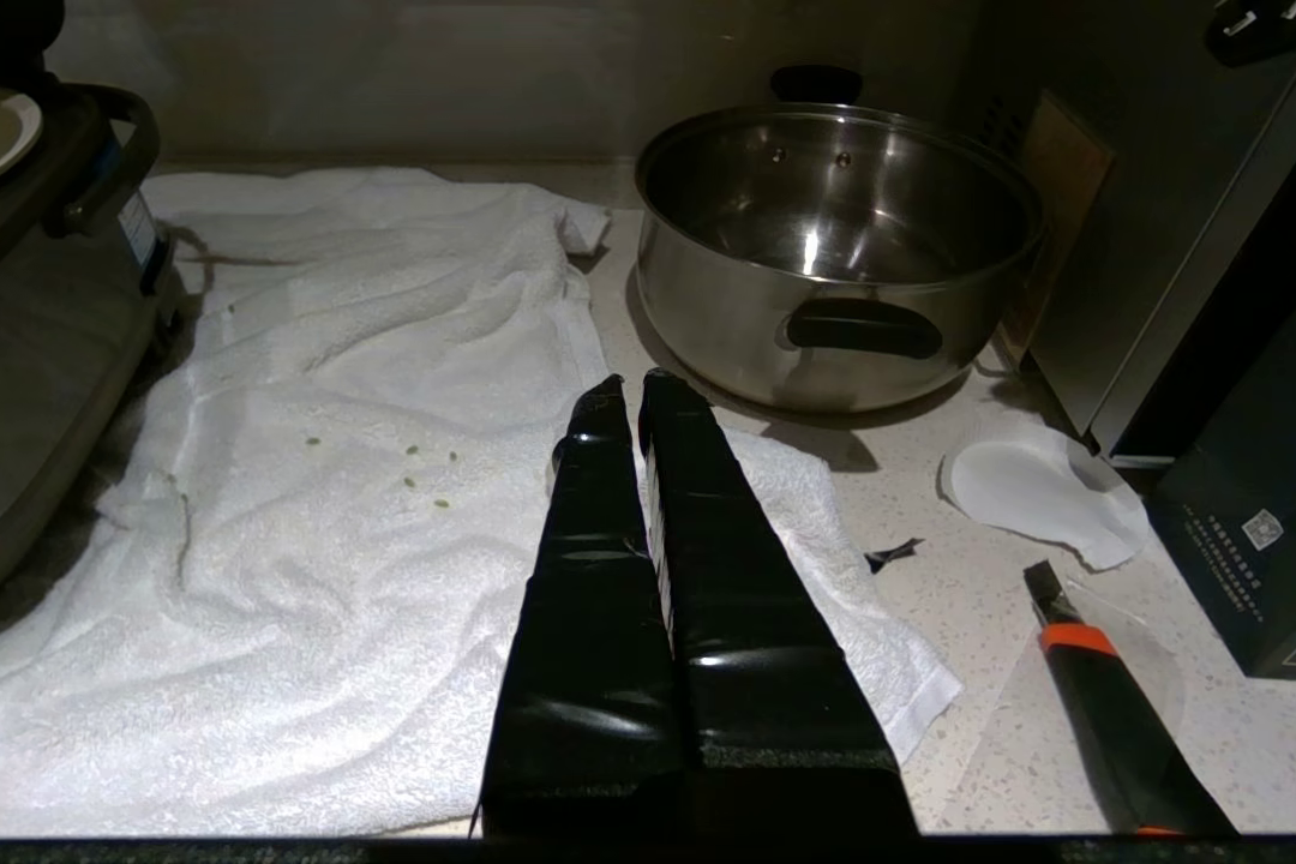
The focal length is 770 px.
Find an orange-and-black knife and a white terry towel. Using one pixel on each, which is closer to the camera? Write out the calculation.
Orange-and-black knife: pixel (1153, 799), depth ≈ 31.7 cm
White terry towel: pixel (221, 676), depth ≈ 35.6 cm
Comparison: 31.7 < 35.6
Closer: orange-and-black knife
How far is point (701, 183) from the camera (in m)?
0.573
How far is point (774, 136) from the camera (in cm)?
58.5
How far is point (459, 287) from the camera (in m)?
0.572
